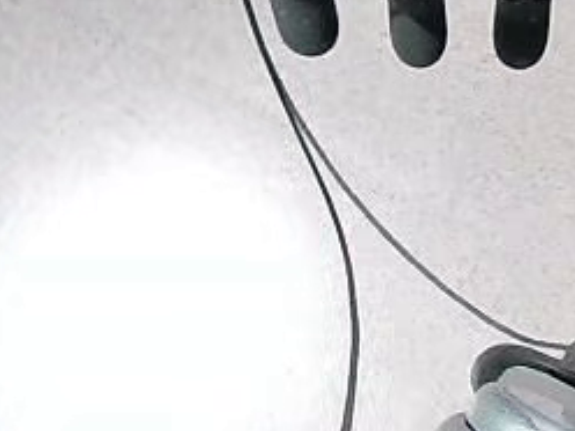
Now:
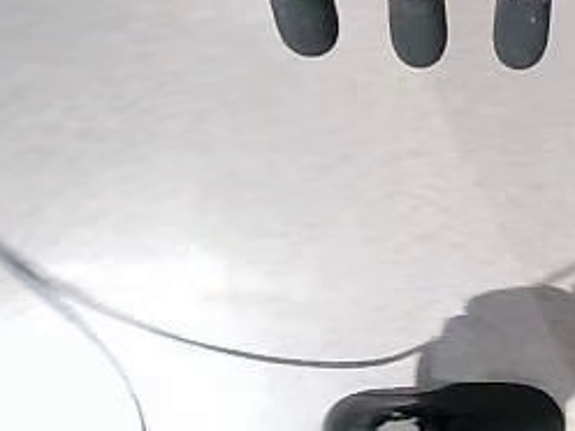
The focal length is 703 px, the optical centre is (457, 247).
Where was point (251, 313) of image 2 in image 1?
[455, 240]
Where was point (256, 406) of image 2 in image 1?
[426, 319]
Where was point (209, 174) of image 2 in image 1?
[471, 110]
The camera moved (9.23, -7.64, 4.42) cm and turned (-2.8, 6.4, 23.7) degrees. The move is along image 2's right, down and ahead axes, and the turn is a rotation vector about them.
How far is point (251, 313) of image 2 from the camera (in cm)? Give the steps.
Same point in image 1: (455, 240)
Lens distortion: small
Corrected for the turn = (455, 240) rotated by (2.8, -6.4, -23.7) degrees = (369, 224)
Parallax in x = 369 − 251 = 118 px
Pixels from centre = 369 − 457 = -88 px
Depth = (focal length × move right − pixels from centre × move ahead) ÷ parallax = (703 × 9.23 − (-88) × 4.42) ÷ 118 = (6488.69 − (-388.96)) ÷ 118 = 6877.65 ÷ 118 = 58.3 cm
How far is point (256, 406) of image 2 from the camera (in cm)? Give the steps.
Same point in image 1: (426, 319)
Lens distortion: small
Corrected for the turn = (426, 319) rotated by (2.8, -6.4, -23.7) degrees = (374, 308)
Parallax in x = 374 − 256 = 118 px
Pixels from centre = 374 − 457 = -83 px
Depth = (focal length × move right − pixels from centre × move ahead) ÷ parallax = (703 × 9.23 − (-83) × 4.42) ÷ 118 = (6488.69 − (-366.86)) ÷ 118 = 6855.55 ÷ 118 = 58.1 cm
